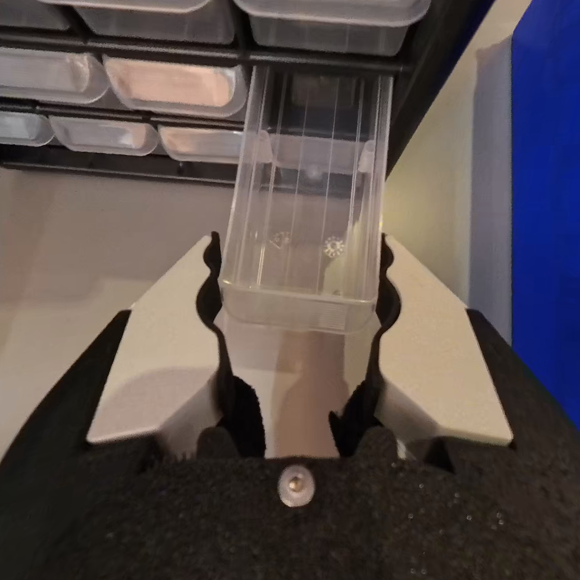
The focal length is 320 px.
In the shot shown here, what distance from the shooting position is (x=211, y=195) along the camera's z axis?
22.5 cm

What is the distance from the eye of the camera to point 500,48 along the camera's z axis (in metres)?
0.221

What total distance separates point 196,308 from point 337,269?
7.7 cm

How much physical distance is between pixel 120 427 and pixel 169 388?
0.011 meters

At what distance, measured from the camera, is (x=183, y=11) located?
8.4cm

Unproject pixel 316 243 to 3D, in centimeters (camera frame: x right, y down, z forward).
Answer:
(1.3, -2.3, 14.9)

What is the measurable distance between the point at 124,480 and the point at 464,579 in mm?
53

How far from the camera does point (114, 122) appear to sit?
0.168 m

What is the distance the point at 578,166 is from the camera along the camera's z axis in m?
0.149

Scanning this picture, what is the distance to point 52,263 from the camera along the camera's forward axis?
228 mm

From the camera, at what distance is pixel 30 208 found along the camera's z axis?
231mm

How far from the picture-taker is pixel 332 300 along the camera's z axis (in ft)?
0.341

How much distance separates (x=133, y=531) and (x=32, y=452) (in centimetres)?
2.8

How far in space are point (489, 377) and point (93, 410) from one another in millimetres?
84

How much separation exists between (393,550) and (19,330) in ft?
0.877

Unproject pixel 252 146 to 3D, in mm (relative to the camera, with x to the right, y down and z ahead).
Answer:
(-15, -60, 127)

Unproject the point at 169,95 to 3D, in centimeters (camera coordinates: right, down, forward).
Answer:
(-5.0, -8.2, 12.8)

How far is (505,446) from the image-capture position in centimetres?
5.9
